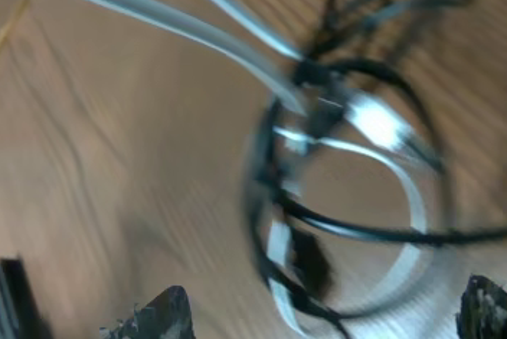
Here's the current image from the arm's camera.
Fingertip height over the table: 0.188 m
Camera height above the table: 0.271 m
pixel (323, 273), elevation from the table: 0.000 m
